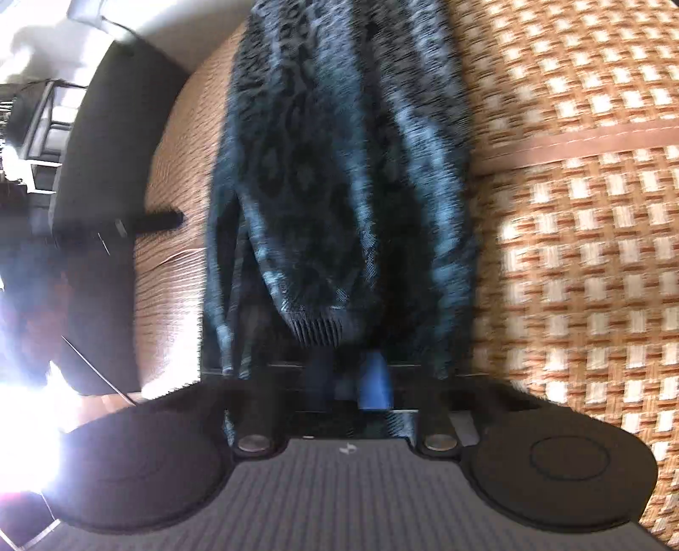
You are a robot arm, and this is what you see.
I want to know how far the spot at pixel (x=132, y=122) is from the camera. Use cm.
53.1 centimeters

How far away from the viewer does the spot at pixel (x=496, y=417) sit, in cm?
6.3 centimeters

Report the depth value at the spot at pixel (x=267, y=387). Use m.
0.083 meters

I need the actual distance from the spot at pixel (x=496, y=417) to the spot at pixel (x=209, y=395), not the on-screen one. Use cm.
7.3 centimeters

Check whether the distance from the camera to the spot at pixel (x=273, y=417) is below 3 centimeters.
nope

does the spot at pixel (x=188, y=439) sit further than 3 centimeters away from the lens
yep

